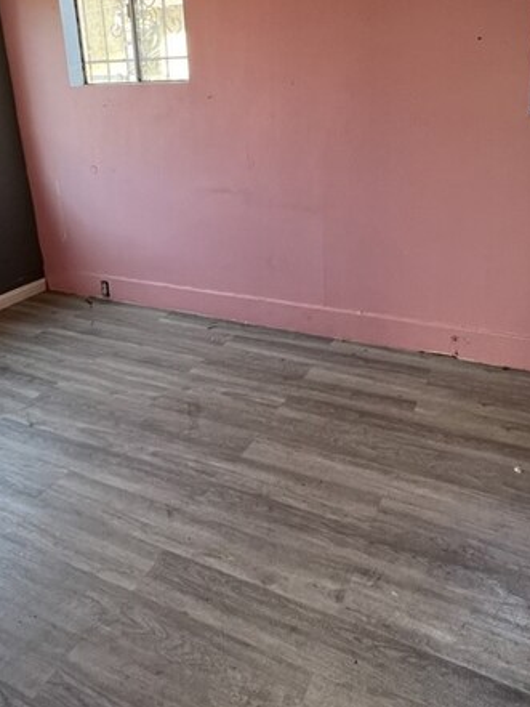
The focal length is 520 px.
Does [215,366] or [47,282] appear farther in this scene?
[47,282]

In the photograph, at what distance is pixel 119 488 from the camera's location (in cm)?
213

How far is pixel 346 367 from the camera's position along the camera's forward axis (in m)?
2.78

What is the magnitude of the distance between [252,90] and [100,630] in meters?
2.39

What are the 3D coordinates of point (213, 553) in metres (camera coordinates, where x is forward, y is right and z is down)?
(1.86, -0.16, 0.58)

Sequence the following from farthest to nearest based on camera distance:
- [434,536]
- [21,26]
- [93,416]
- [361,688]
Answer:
1. [21,26]
2. [93,416]
3. [434,536]
4. [361,688]

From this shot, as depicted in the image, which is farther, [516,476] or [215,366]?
[215,366]

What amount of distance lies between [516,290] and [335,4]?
5.52ft

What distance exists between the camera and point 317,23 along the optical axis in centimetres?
229

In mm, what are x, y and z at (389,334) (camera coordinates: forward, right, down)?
(2908, 694, -144)

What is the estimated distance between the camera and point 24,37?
121 inches

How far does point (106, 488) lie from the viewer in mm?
2135

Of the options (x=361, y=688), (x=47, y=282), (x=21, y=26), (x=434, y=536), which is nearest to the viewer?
(x=361, y=688)

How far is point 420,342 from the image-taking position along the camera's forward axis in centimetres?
284

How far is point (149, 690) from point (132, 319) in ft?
7.39

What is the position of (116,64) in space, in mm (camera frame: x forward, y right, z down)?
(3019, -968, -1862)

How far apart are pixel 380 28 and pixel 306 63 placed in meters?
0.42

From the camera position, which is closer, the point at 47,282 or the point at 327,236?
the point at 327,236

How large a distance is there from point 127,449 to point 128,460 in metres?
0.07

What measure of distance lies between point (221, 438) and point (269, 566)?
64cm

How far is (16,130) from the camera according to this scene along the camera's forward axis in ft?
11.3

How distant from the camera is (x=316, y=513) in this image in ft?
6.46

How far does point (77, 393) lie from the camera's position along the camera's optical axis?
107 inches
